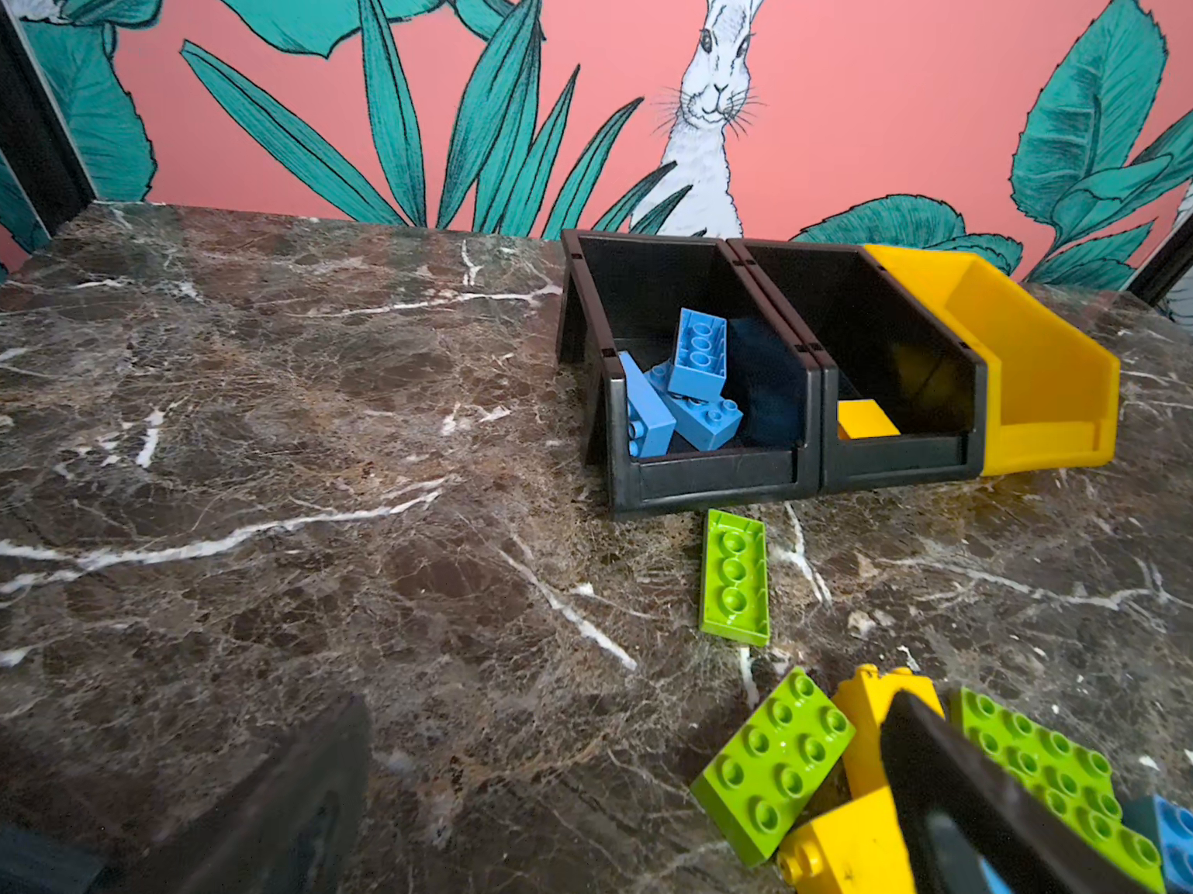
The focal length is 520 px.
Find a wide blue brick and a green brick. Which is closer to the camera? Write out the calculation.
Wide blue brick: at (653, 424), depth ≈ 29.8 cm
Green brick: at (762, 779), depth ≈ 19.5 cm
Comparison: 19.5 < 29.8
Closer: green brick
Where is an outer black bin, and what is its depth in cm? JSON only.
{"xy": [632, 285], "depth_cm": 37.5}
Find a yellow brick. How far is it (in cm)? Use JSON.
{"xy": [865, 421], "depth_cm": 33.3}
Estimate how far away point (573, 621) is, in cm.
24.6
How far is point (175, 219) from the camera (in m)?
0.41
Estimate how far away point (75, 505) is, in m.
0.24
